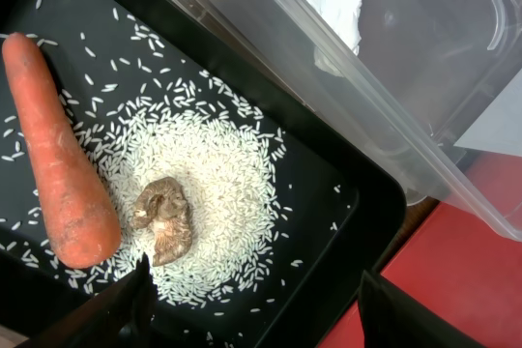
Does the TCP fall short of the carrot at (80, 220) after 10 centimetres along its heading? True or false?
false
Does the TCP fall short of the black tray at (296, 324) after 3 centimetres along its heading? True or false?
true
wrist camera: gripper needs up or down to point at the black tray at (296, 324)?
down
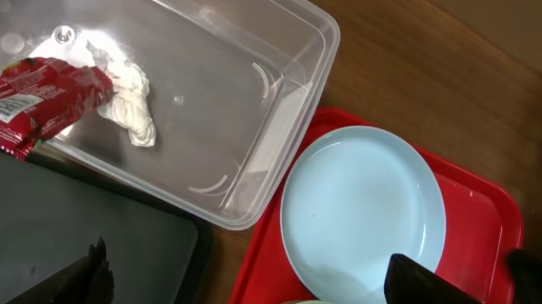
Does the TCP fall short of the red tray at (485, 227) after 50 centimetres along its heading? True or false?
false
